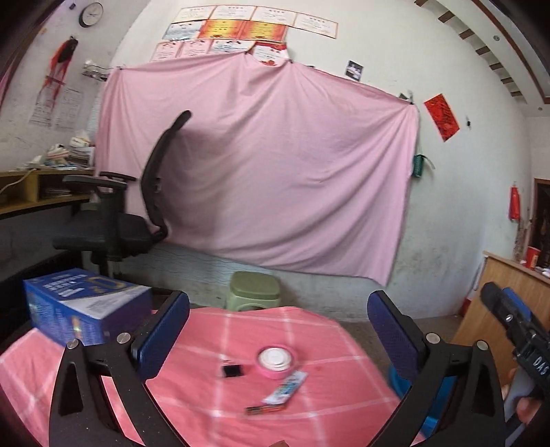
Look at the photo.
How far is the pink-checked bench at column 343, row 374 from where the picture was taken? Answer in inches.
It's about 9.4 inches away.
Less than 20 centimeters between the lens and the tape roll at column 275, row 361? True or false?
False.
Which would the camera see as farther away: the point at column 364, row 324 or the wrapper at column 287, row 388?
It would be the point at column 364, row 324.
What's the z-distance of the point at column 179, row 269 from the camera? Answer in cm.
It's 111.0 centimeters away.
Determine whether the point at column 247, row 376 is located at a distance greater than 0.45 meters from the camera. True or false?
False.
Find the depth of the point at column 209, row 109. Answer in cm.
About 91.0 centimeters.
